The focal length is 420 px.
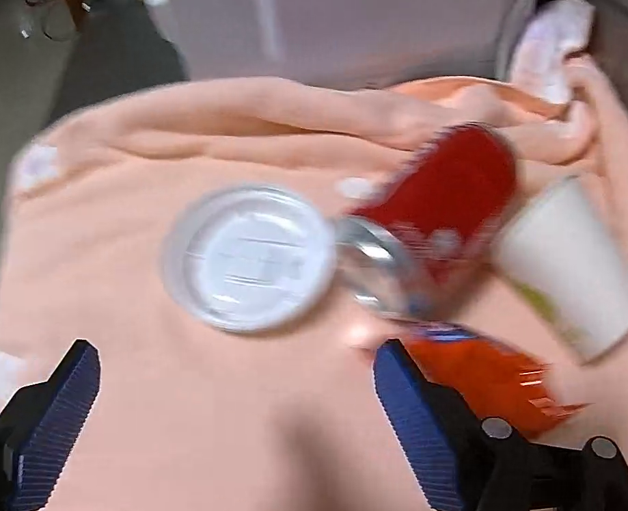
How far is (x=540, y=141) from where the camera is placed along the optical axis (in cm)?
27.1

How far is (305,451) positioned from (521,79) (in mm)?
318

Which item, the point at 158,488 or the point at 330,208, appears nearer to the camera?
the point at 158,488

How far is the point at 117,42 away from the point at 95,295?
0.380 metres

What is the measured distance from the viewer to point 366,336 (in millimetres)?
220

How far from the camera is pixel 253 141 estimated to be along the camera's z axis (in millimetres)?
286

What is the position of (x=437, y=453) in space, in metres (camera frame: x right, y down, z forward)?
(0.027, 0.041, 0.079)

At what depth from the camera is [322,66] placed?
0.283 metres

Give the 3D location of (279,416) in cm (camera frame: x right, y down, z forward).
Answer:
(-1.5, 7.9, 19.7)

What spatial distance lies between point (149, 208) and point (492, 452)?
0.257m

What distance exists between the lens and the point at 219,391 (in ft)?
0.667

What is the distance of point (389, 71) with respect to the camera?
30.1 centimetres

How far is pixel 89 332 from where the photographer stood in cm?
21.9

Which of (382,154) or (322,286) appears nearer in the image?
(322,286)

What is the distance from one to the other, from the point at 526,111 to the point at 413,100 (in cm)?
10.2

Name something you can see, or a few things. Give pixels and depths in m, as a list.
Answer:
- peach blanket (221, 487): 0.176 m
- red soda can (434, 206): 0.189 m
- orange wrapper (488, 384): 0.147 m
- round white lid (251, 258): 0.241 m
- white paper cup (569, 269): 0.182 m

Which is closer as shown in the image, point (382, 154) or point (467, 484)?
point (467, 484)

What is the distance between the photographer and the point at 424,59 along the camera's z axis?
0.298 m
